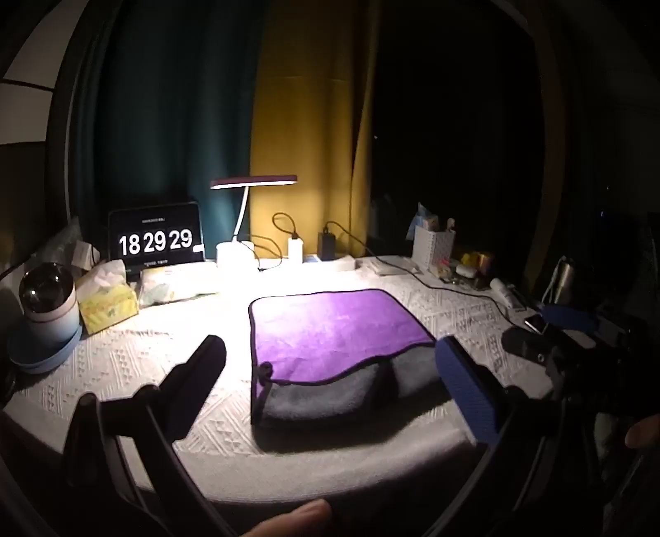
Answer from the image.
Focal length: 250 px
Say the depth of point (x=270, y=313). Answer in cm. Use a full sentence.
The z-distance from the camera to point (x=270, y=313) is 44.8 cm.

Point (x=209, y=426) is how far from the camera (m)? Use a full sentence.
Relative to the camera, point (x=209, y=426) sits at a depth of 0.216 m.

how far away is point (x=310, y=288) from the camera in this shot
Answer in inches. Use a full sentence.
Measured from the camera, point (x=310, y=288) is 21.9 in away.

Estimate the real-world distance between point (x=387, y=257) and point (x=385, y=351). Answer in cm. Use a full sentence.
The direct distance between point (x=387, y=257) and point (x=385, y=351) works out to 41.3 cm.

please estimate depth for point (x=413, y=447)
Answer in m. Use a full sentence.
In this image, the depth of point (x=413, y=447) is roughly 0.209 m.

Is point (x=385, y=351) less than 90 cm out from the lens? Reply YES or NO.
YES

